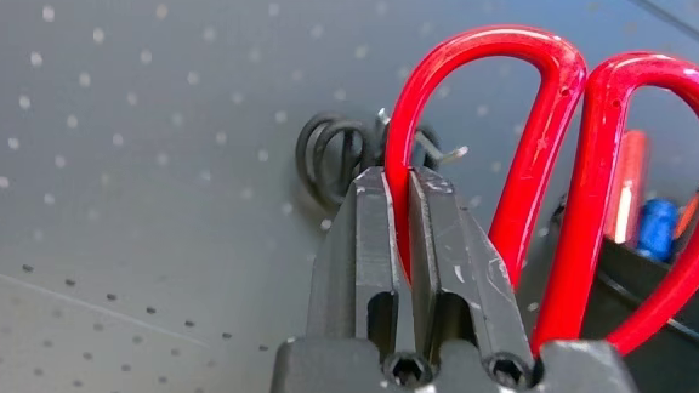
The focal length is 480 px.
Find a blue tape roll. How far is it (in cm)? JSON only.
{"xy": [660, 212], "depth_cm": 25.3}
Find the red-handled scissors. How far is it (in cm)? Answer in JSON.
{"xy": [612, 84], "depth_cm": 10.5}
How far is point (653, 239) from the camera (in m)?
0.25
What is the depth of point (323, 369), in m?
0.06
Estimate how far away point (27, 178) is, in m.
0.26
